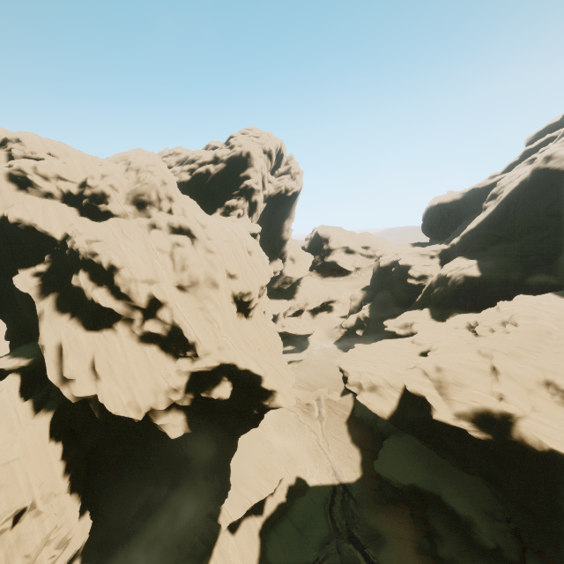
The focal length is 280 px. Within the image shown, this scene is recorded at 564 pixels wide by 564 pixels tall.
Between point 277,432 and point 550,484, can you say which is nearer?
point 550,484

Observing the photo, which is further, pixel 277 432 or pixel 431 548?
pixel 277 432

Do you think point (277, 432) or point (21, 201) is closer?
point (21, 201)

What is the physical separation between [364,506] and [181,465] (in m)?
24.5

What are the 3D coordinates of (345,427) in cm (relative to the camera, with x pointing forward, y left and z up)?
(4628, -1034, -2394)

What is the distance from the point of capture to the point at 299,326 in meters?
66.7

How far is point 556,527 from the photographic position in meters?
20.0

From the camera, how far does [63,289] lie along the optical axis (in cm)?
2986

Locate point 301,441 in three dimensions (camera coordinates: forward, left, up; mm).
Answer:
(45125, -3173, -25453)

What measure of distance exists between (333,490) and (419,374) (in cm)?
2196

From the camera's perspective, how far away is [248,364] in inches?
1013

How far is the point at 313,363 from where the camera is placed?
6003 centimetres

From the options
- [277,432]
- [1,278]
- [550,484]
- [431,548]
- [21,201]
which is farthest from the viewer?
[277,432]

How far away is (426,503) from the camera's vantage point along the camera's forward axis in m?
31.9

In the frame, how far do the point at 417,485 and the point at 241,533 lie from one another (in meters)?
20.4

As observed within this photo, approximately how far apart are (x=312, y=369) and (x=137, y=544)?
39.7 m

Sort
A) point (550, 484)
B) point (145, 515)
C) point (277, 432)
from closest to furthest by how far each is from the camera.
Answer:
1. point (550, 484)
2. point (145, 515)
3. point (277, 432)

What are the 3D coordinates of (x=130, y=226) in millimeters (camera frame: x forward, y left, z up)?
(34969, 18741, 6830)

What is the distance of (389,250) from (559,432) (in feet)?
185

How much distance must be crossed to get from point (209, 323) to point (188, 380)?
224 inches

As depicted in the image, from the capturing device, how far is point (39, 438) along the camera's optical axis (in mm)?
20938

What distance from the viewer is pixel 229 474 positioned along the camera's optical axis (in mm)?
30250

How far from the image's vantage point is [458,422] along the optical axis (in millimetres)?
23719
